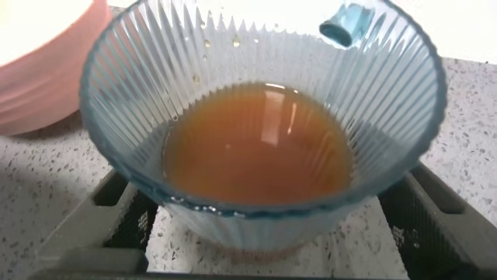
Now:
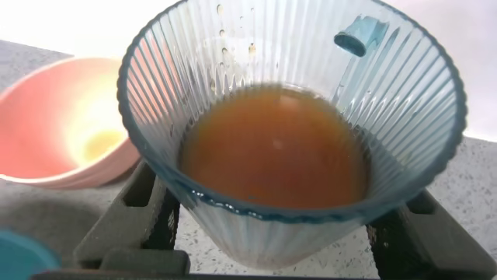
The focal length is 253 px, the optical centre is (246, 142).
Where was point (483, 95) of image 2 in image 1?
out of view
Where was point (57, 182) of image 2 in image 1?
out of view
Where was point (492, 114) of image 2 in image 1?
out of view
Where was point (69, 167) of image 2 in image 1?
out of view
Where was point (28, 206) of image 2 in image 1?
out of view
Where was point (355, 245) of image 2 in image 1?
hidden
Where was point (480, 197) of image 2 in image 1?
out of view
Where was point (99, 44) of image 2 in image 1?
out of view
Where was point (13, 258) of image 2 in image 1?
out of view
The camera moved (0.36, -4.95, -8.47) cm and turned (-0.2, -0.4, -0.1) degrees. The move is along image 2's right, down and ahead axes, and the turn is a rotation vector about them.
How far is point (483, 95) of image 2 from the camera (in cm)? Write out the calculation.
Match in image 1: out of view, so can't triangulate
Depth ≈ 24.5 cm
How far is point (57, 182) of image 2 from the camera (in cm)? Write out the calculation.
Match in image 1: out of view, so can't triangulate
Depth ≈ 19.4 cm
